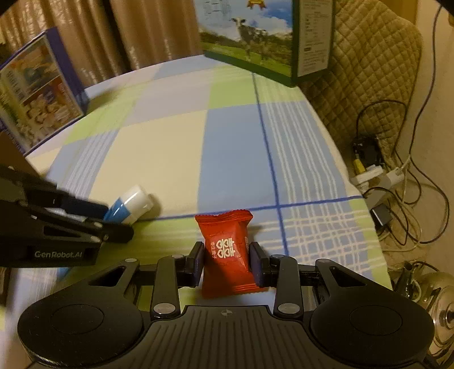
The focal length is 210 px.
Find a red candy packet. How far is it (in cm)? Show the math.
Pixel: (227, 276)
Edge pixels: (222, 214), (233, 294)
Apparent size = sqrt((233 - 222)^2 + (294 - 214)^2) = 81 px
Actual size ≈ 5.4 cm
Depth = focal length * actual size / apparent size = 210 * 5.4 / 81 = 14.0 cm
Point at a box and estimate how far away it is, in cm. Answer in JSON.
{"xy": [281, 40], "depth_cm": 25.3}
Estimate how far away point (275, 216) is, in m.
0.188
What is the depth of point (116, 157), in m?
0.263
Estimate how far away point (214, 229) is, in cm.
14.1
